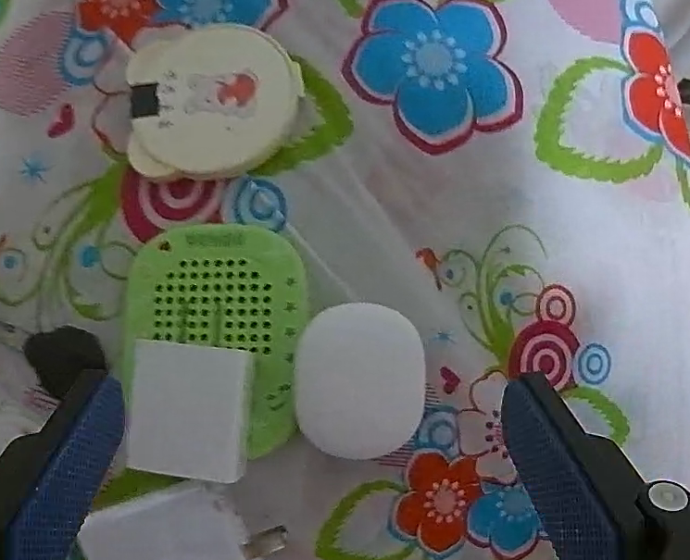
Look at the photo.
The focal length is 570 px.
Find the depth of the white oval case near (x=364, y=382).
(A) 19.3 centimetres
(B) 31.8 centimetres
A
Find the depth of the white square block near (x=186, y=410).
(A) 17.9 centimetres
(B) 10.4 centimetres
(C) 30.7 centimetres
A
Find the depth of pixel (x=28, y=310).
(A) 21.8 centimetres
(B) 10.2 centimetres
A
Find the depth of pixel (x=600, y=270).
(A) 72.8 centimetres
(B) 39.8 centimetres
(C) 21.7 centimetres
C
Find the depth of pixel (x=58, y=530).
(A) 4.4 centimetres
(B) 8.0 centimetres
B
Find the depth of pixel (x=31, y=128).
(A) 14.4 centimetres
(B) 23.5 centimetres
B
